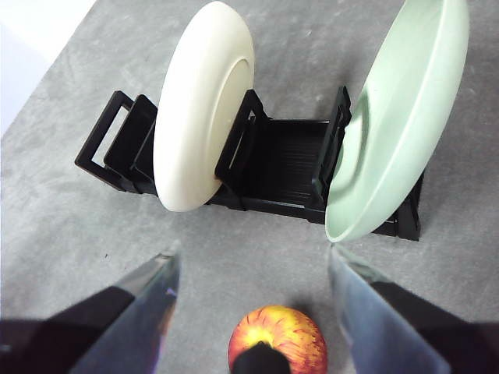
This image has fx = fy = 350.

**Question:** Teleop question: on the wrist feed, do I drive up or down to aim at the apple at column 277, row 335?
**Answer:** In my own camera frame, to point at the apple at column 277, row 335 I have to go down.

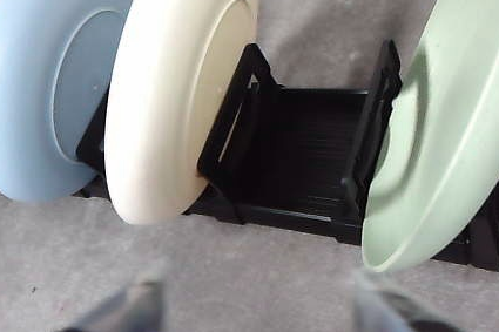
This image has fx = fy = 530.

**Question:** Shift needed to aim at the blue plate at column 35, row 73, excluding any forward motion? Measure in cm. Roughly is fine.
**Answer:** To face the blue plate at column 35, row 73 head-on, the hand should translate 14 centimetres to the left and 1 centimetre up.

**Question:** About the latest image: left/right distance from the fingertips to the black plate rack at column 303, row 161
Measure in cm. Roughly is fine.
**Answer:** Centering the tool tip on the black plate rack at column 303, row 161 calls for a sideways translation of 3 centimetres to the right.

